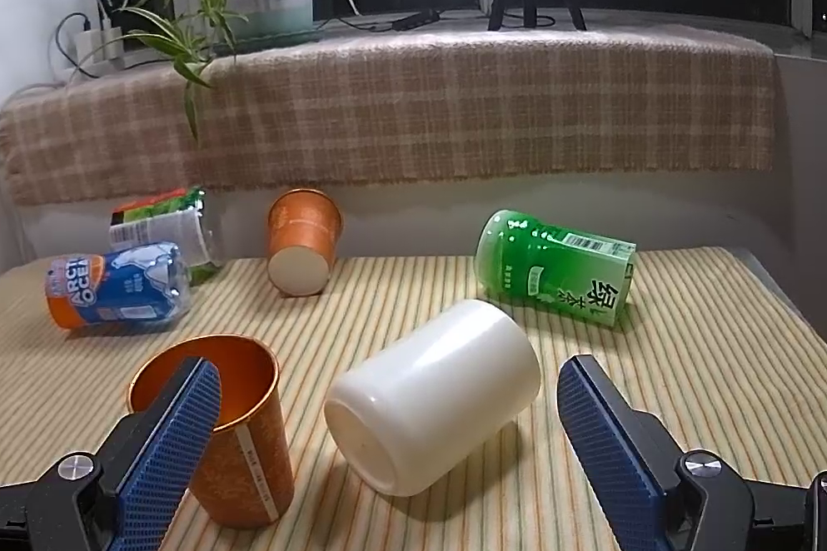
Any idea how wide the green bottle is? Tell me briefly.
Measured across, the green bottle comes to 63 mm.
Identify the one closer to the camera: the green bottle or the white cup. Use a full sentence.
Out of the green bottle and the white cup, closest to the camera is the white cup.
